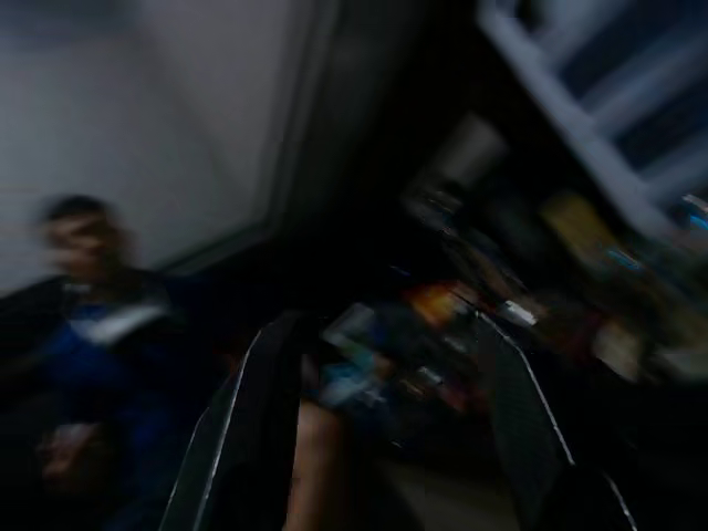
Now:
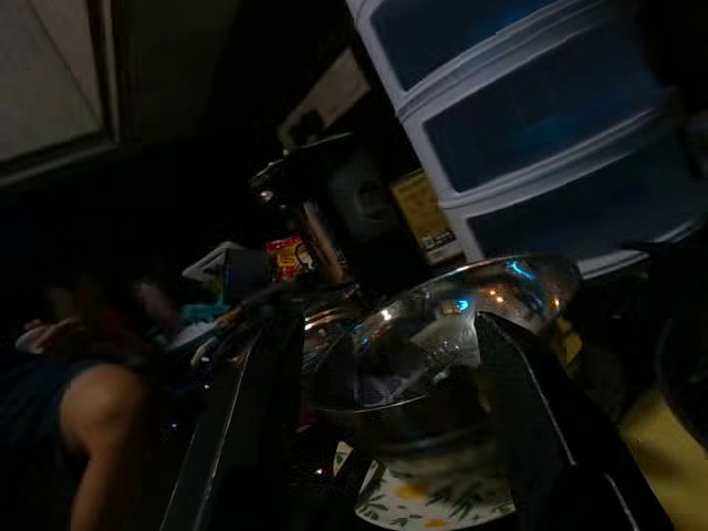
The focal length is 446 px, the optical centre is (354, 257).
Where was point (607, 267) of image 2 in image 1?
out of view
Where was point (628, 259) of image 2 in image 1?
out of view
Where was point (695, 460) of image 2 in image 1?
out of view
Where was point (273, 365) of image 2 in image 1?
on the gripper
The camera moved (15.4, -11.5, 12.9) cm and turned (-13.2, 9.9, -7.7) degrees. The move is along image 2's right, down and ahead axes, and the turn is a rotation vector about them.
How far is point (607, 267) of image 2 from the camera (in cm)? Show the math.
Match in image 1: out of view, so can't triangulate
Estimated depth ~ 36.0 cm
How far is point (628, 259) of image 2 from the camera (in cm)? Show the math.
Match in image 1: out of view, so can't triangulate
Estimated depth ~ 35.8 cm
